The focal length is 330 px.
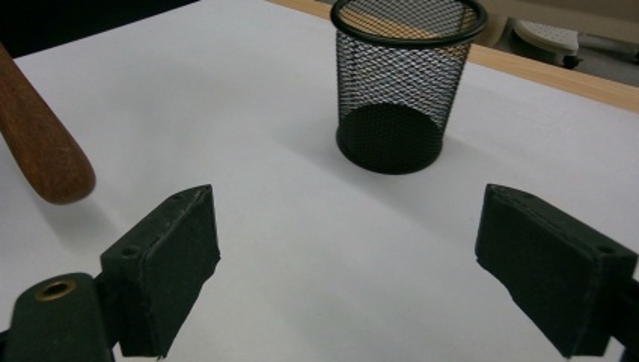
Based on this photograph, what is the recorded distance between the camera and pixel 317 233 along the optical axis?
0.666 ft

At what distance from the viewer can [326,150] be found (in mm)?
256

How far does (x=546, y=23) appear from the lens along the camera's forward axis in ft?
3.737

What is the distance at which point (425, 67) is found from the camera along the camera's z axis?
0.581 ft

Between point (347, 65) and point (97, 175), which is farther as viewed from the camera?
point (97, 175)

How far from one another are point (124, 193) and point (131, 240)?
191mm

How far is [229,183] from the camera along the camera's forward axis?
234mm

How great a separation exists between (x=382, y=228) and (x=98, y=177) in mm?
209

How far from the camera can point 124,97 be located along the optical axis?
1.047ft

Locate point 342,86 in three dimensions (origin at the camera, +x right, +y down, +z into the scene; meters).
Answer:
(0.016, -0.062, 0.215)

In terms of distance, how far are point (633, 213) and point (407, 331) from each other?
170 mm

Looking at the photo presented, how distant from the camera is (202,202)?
8.4 centimetres

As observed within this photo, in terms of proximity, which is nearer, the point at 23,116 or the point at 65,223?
the point at 23,116

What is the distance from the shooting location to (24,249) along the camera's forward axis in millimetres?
199

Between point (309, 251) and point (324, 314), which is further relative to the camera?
point (309, 251)

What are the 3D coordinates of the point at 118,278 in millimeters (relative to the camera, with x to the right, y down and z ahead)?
(-38, 18, 61)

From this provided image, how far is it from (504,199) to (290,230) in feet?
0.459
